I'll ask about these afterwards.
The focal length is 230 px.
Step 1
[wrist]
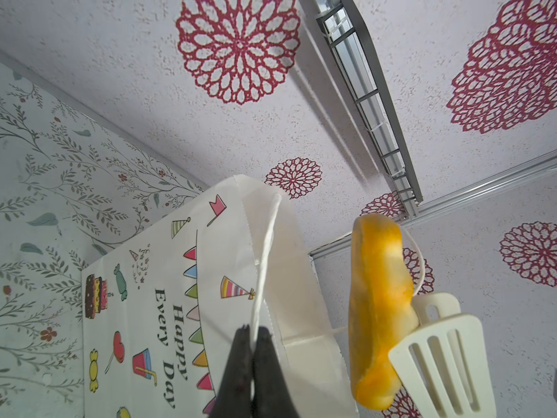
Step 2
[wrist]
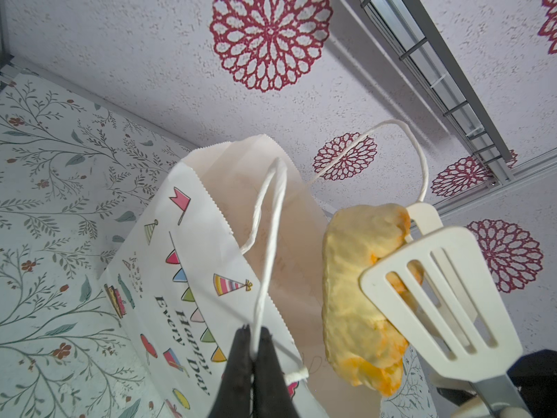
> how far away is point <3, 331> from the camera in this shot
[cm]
Its depth is about 22.0 cm.
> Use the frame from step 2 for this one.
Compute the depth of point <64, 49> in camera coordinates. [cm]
It's about 37.3 cm away.
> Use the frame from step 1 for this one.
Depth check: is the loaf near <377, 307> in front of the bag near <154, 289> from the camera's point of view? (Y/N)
Y
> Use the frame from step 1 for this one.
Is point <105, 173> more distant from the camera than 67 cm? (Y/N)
N
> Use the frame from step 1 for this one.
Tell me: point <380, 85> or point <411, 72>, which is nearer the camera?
Point <380, 85> is closer to the camera.
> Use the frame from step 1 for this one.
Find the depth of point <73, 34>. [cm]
32.8 cm, roughly.
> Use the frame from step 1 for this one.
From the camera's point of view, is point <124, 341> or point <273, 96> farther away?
The more distant is point <273, 96>.
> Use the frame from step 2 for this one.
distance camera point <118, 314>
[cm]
That's 29.3 cm.
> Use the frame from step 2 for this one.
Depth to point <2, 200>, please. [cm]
I'd estimate 26.3 cm.
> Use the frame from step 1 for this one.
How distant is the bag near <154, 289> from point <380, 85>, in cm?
They're about 38.0 cm apart.
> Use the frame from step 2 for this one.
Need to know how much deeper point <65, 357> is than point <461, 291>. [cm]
Just about 11.8 cm.
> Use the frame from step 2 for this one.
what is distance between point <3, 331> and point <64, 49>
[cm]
About 43.1 cm, straight-line.
